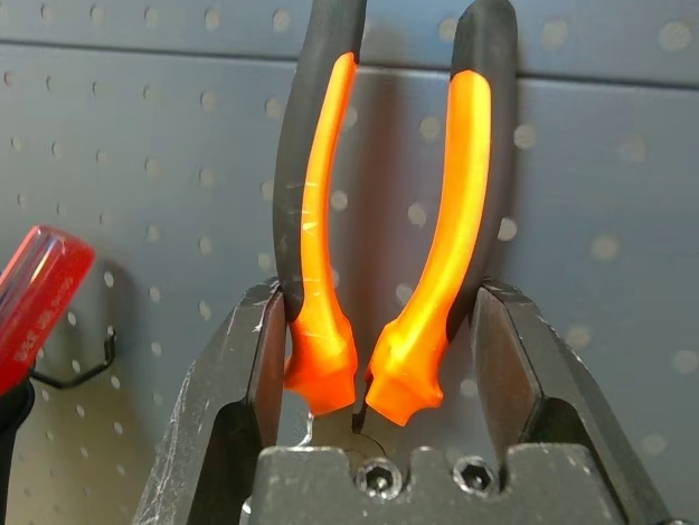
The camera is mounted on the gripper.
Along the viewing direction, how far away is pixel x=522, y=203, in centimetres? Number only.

12.2

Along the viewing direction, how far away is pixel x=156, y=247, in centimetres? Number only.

17.5

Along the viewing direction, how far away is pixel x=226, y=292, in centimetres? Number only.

16.6

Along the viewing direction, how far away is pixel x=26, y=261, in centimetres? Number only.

15.0

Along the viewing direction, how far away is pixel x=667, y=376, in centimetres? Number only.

11.8

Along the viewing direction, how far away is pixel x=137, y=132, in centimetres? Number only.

16.6

